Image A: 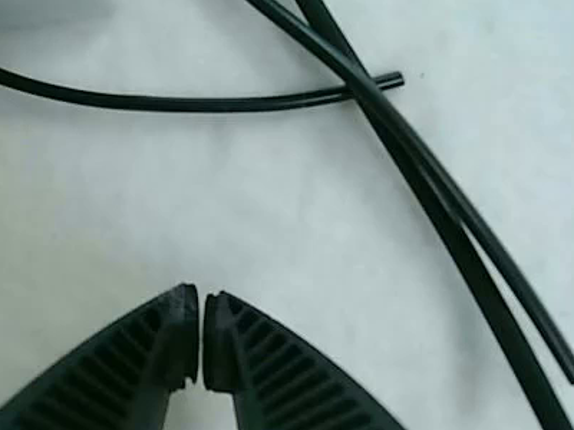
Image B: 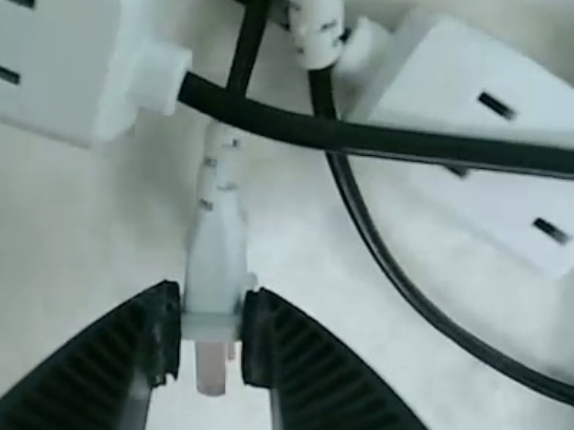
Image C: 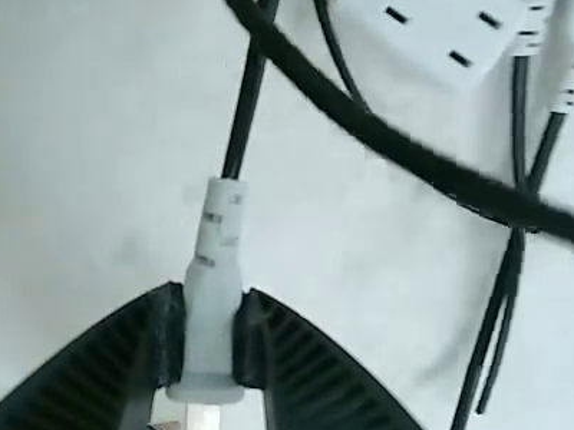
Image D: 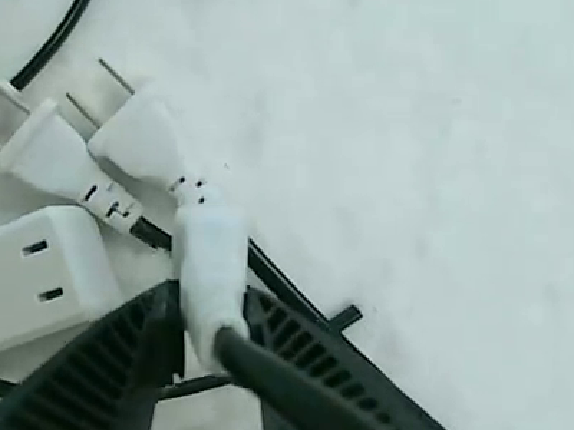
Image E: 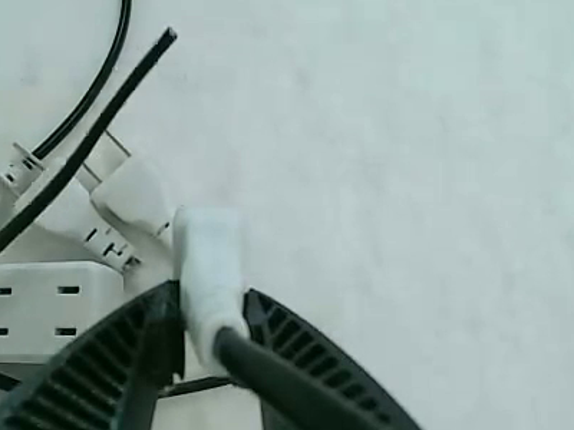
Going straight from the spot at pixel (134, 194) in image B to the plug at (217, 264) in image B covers 2.5 cm.
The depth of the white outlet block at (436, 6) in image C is 17.8 cm.
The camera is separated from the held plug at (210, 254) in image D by 12.7 cm.
